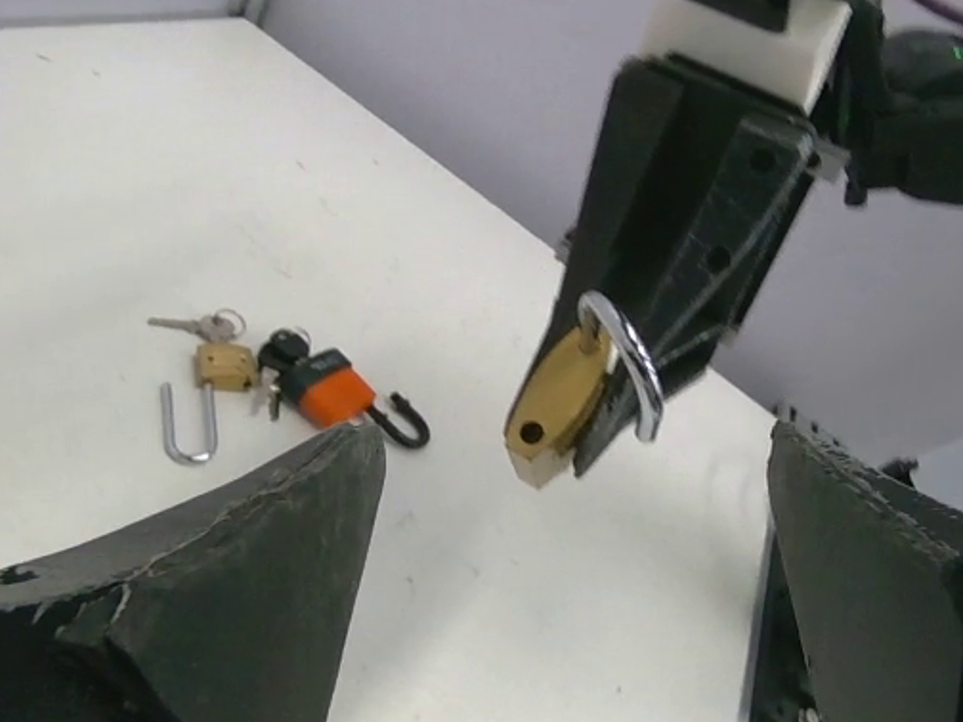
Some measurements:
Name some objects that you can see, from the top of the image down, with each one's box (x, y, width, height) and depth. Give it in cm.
silver key: [147, 309, 98, 35], 45.2 cm
orange padlock: [275, 350, 155, 99], 44.1 cm

